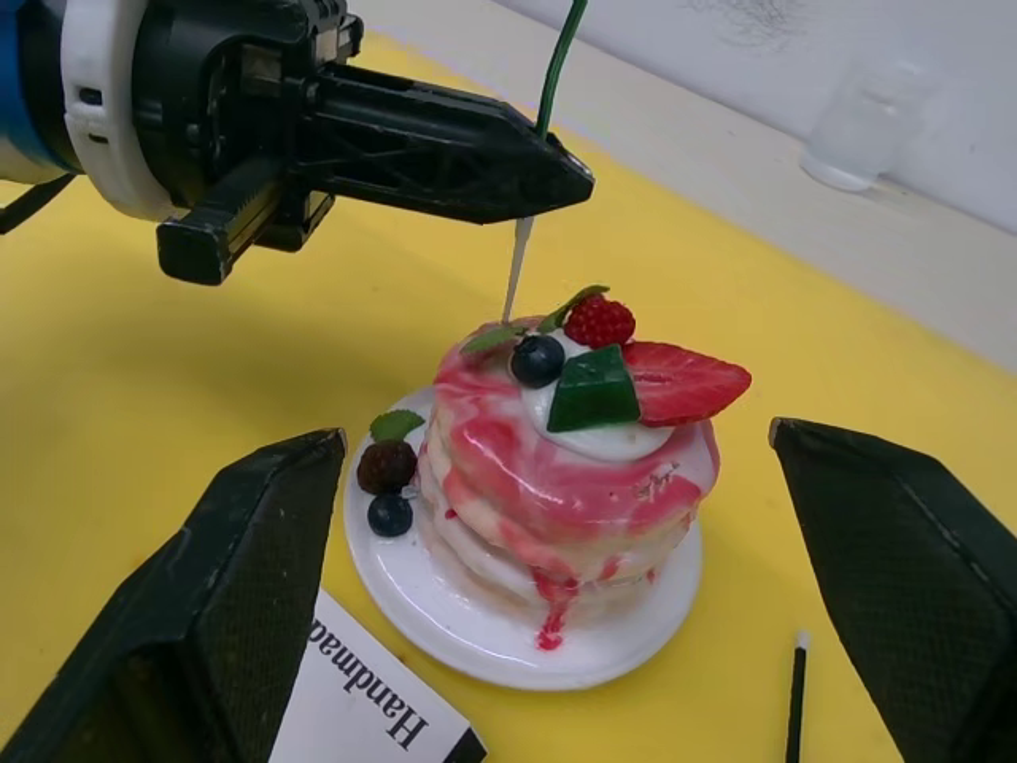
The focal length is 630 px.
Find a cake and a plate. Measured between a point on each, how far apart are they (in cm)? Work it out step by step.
Cake: at (569, 460), depth ≈ 15.5 cm
Plate: at (488, 644), depth ≈ 17.8 cm
Difference in the image plane ≈ 5.9 cm
Depth difference = 17.8 − 15.5 = 2.3 cm
Distance = √(difference in the image plane² + depth difference²) = √(5.9² + 2.3²) = 6.3 cm
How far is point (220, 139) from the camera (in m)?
0.144
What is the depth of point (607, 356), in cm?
15.9
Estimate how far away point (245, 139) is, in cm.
14.8
